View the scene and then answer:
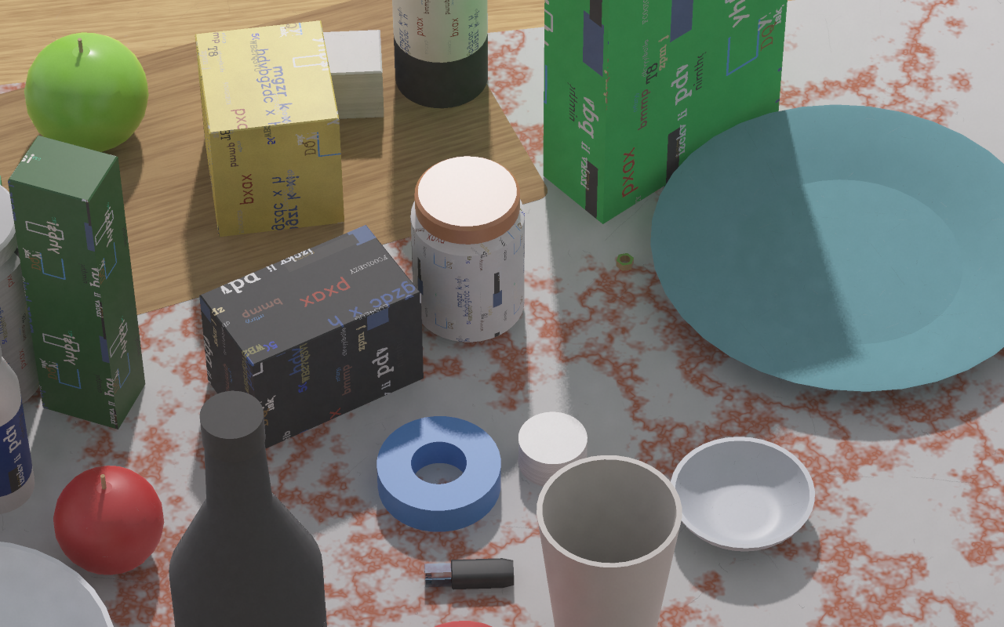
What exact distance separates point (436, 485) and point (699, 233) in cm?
26.0

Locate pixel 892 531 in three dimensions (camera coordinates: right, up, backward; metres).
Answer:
(0.222, -0.124, -1.921)

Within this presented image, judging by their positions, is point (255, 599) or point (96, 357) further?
point (96, 357)

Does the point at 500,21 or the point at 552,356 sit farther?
the point at 500,21

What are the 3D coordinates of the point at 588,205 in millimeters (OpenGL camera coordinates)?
(54, 67, -2090)

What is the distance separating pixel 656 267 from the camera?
2.036m

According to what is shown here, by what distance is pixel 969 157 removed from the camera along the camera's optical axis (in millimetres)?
2103

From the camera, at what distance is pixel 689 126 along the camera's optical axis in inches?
82.26

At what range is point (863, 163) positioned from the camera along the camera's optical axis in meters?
2.113

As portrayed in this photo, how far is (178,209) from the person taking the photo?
209.8 cm

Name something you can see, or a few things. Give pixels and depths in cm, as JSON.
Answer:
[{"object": "box", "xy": [271, 128], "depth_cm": 202.0}]

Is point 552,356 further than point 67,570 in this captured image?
Yes

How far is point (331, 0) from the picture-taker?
133.12 inches

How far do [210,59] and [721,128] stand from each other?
32.3 centimetres

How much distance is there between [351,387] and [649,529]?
227 millimetres

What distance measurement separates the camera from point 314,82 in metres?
2.045

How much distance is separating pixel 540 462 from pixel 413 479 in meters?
0.073

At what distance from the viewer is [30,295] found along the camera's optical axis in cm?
191.3
